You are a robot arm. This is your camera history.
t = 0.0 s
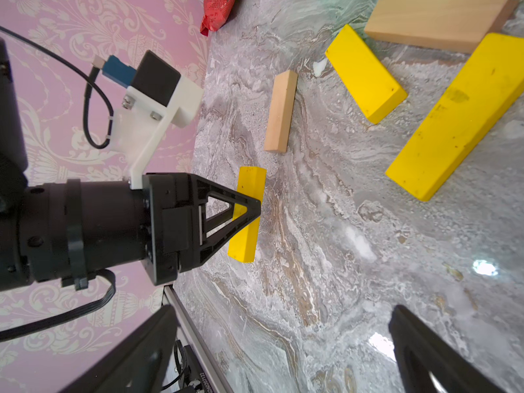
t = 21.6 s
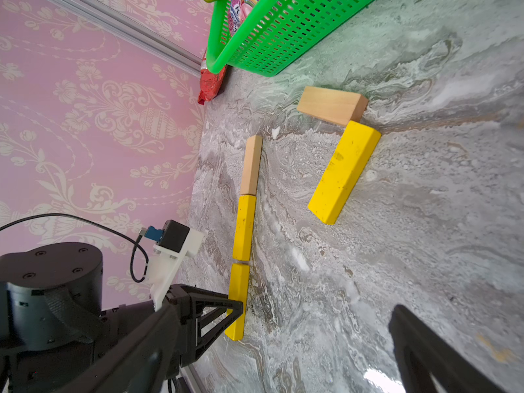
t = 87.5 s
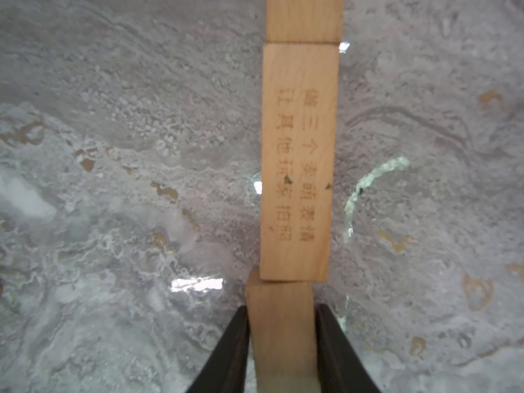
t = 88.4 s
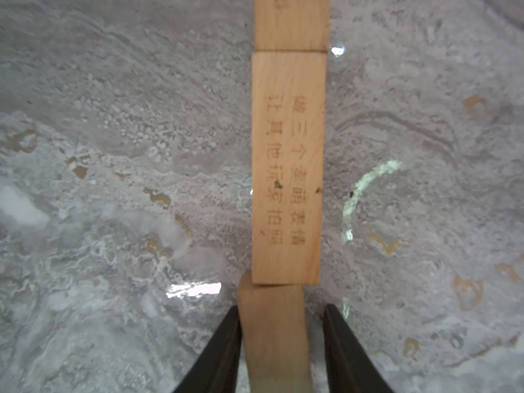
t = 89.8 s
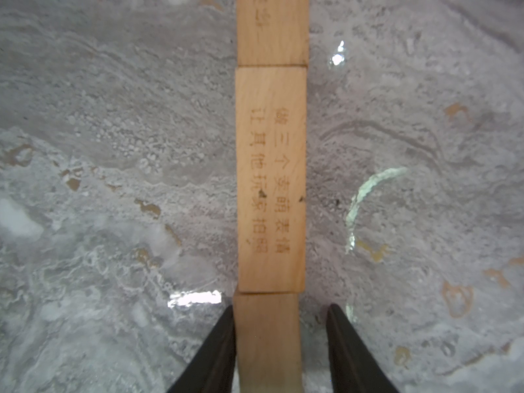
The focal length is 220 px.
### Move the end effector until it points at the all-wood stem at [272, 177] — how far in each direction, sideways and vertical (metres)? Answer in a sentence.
The offset is 0.00 meters left and 0.06 meters up.

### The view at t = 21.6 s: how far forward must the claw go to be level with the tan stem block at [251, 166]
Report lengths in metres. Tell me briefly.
About 0.26 meters.

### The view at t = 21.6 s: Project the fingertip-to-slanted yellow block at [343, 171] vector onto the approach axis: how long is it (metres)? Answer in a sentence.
The slanted yellow block at [343, 171] is 0.13 meters ahead.

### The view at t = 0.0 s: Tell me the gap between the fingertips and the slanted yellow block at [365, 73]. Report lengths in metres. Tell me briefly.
My estimate: 0.18 meters.

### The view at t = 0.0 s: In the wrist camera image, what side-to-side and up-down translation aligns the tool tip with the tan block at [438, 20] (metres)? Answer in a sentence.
Shift 0.10 meters right and 0.12 meters up.

